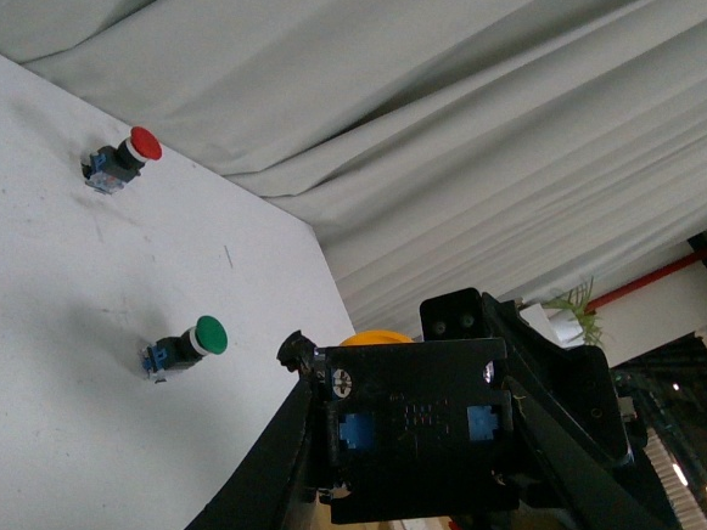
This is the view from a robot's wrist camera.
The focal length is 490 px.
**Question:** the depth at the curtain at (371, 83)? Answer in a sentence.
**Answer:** In this image, the depth of the curtain at (371, 83) is roughly 66.4 centimeters.

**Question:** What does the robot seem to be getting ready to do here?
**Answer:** Pressing or picking up push buttons

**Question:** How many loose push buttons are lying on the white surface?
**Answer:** There are two push buttons on the white surface.

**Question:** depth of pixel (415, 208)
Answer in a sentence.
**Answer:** The distance between the lens and pixel (415, 208) is 103.7 centimeters.

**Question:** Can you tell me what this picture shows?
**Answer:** A black robot gripper is seen close up beside a white tabletop holding a red and a green push button, with a pale grey curtain behind and a plant off to the right.

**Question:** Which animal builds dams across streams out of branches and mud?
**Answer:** The beaver

